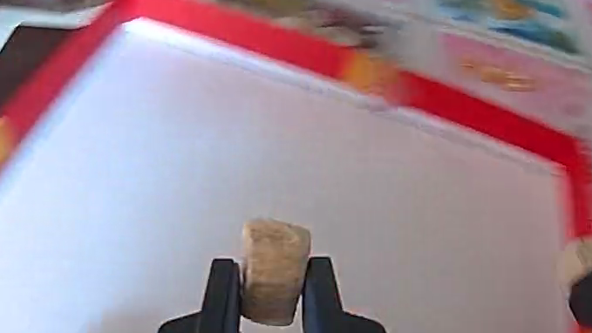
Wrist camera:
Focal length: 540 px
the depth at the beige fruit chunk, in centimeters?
Around 11.1 cm.
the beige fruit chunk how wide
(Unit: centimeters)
Around 1.4 cm.
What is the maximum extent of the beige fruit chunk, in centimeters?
Around 2.4 cm.
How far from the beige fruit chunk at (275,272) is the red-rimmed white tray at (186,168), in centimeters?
Around 12.5 cm.
